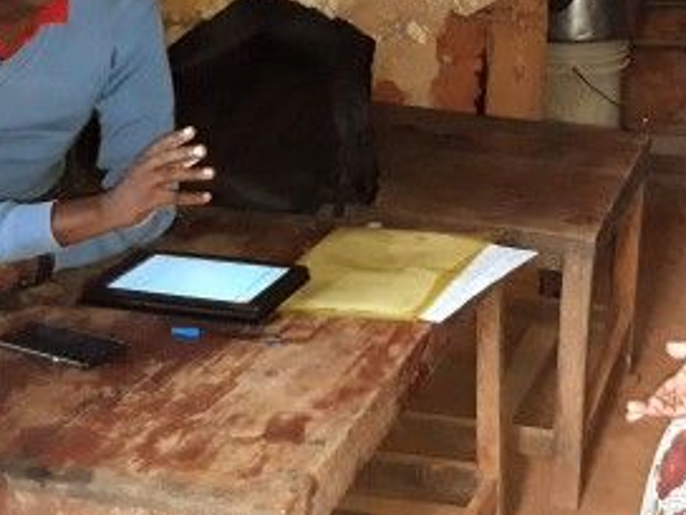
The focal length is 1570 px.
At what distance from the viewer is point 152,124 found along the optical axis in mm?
2814

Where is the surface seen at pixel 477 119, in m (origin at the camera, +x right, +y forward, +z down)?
(0.33, 3.83, -0.34)

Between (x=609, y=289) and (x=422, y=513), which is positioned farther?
(x=609, y=289)

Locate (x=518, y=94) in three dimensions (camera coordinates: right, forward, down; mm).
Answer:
(468, 4157, -434)

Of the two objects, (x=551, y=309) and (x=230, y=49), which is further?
(x=551, y=309)

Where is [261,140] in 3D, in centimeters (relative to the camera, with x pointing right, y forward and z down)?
(-16, 306, -23)

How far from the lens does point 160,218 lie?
264 centimetres

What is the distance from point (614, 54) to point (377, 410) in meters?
3.24

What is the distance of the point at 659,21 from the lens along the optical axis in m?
5.71

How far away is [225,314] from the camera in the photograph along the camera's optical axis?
7.52ft

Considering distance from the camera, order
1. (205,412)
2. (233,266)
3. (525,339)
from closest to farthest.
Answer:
(205,412), (233,266), (525,339)

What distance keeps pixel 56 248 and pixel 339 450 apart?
75 centimetres

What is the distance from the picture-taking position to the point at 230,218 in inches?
112

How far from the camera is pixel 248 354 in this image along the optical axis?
7.20ft

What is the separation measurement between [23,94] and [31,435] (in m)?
0.89

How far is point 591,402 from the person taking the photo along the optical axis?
3.55m

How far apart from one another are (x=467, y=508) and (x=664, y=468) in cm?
84

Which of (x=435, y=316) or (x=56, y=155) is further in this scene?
(x=56, y=155)

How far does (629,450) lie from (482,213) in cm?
85

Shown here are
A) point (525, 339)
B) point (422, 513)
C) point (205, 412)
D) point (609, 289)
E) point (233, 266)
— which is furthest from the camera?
point (609, 289)

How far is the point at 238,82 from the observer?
3.28 m

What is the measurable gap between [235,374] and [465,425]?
150 cm

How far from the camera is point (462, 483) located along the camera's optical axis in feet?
10.5
